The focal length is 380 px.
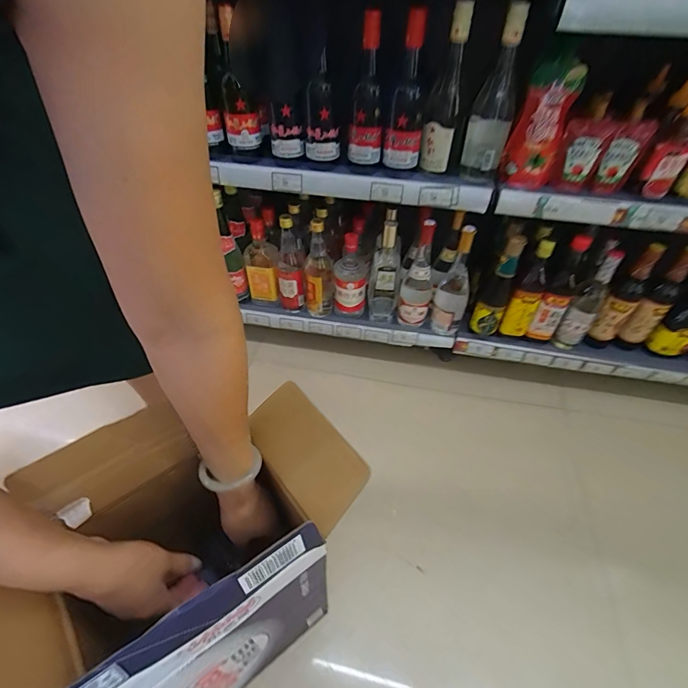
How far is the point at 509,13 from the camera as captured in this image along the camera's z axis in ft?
1.893

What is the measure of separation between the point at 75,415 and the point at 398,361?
73.5cm

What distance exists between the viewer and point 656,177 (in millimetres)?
679

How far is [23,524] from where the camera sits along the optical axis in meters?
0.311

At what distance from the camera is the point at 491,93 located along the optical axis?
659mm

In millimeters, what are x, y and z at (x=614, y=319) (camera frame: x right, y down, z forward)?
(600, -54, 848)

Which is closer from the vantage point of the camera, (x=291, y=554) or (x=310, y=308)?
(x=291, y=554)

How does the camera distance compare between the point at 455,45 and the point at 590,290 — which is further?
the point at 590,290

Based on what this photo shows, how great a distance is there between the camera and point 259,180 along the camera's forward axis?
2.578 feet

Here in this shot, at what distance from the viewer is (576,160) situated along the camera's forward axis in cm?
68.4

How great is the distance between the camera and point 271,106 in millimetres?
731

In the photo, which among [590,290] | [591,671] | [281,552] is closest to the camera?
[281,552]

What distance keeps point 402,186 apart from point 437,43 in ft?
0.730

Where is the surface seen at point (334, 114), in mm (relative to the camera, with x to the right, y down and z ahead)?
(-18, -423, 704)

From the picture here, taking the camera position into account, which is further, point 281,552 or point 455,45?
point 455,45

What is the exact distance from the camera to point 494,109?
67.3 centimetres

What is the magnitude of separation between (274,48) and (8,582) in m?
0.795

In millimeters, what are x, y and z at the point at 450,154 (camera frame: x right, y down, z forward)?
(198, -352, 711)

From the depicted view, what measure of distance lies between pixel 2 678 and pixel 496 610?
665 millimetres

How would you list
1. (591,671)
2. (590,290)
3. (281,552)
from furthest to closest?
(590,290) → (591,671) → (281,552)

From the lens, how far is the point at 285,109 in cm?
70.2

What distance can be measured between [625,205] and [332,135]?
0.564m

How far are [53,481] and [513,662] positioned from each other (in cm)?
69.9
